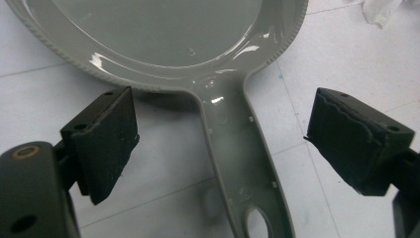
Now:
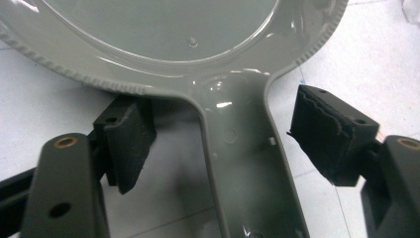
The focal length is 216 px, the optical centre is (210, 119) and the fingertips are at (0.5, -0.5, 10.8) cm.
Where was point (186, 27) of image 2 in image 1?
[184, 38]
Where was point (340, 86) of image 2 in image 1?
[312, 79]
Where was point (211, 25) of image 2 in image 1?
[204, 36]
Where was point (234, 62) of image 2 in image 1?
[224, 64]
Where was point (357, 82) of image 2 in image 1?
[326, 75]
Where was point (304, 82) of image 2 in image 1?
[282, 77]
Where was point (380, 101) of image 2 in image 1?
[347, 89]
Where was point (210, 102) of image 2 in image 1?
[206, 96]
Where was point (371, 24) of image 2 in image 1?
[337, 26]
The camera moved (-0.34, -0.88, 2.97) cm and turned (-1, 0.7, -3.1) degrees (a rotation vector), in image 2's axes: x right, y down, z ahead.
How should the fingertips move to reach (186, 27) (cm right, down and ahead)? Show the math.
Same point in image 1: (184, 38)
Lens distortion: small
With the camera's turn undone = (184, 38) rotated by (1, -0.7, 3.1) degrees = (186, 32)
Shift in y = 32 - 27 = 5 px, too small to triangulate
Depth by eye ~ 10.5 cm
Right of the camera = (x - centre x) * depth / focal length = (186 - 210) * 10.5 / 216 = -1.2 cm
Down from the camera = (y - centre y) * depth / focal length = (27 - 119) * 10.5 / 216 = -4.5 cm
Offset = (right, down, depth) - fingertips = (-1.2, -4.5, 10.5) - (0.5, -0.5, 10.8) = (-1.7, -4.0, -0.3) cm
Between the fingers? no
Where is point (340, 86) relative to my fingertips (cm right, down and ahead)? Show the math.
Same point in image 1: (312, 79)
Lens distortion: small
With the camera's turn undone = (312, 79) rotated by (1, -0.7, 3.1) degrees = (311, 81)
Shift in x = 311 - 340 = -29 px
Pixels from centre = 311 - 210 = 101 px
Depth = (focal length * move right - pixels from centre * move ahead) / shift = (216 * (-0.34) - 101 * 2.97) / (-29) = (-73.44 - 299.97) / (-29) = -373.41 / (-29) = 12.9 cm
Right of the camera = (x - centre x) * depth / focal length = (340 - 210) * 12.9 / 216 = 7.8 cm
Down from the camera = (y - centre y) * depth / focal length = (86 - 119) * 12.9 / 216 = -2.0 cm
Offset = (right, down, depth) - fingertips = (7.8, -2.0, 12.9) - (0.5, -0.5, 10.8) = (7.3, -1.5, 2.1) cm
Between the fingers? no
